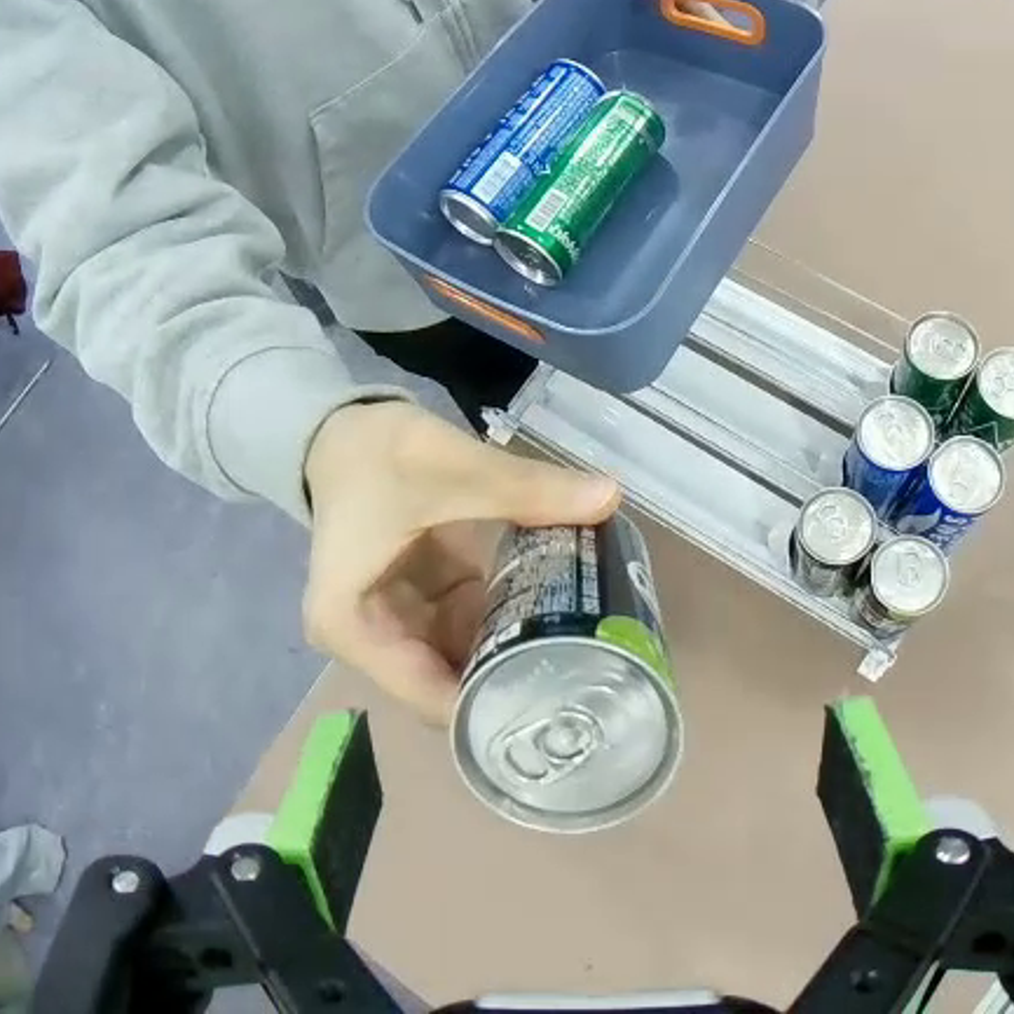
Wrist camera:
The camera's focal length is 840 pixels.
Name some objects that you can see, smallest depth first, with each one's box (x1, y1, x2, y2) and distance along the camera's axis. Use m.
- green soda can: [494, 91, 665, 286]; 0.489 m
- blue soda can: [440, 59, 607, 244]; 0.500 m
- blue soda can: [895, 436, 1005, 550]; 0.505 m
- blue soda can: [843, 396, 934, 520]; 0.520 m
- green soda can: [890, 311, 979, 424]; 0.533 m
- metal can rack: [487, 279, 902, 681]; 0.686 m

